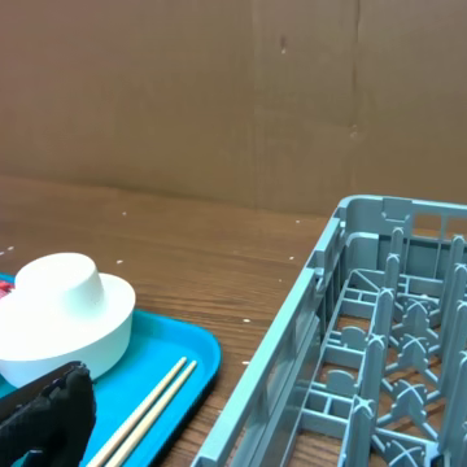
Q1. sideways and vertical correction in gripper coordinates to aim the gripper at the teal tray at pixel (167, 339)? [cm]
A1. It's 11.6 cm left and 17.9 cm down.

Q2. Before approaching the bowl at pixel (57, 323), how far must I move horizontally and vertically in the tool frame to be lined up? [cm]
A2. It's 18.0 cm left and 12.5 cm down.

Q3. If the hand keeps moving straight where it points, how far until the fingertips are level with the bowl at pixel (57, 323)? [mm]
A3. Something like 188 mm.

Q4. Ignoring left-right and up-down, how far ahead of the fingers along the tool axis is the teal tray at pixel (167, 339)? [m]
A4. 0.238 m.

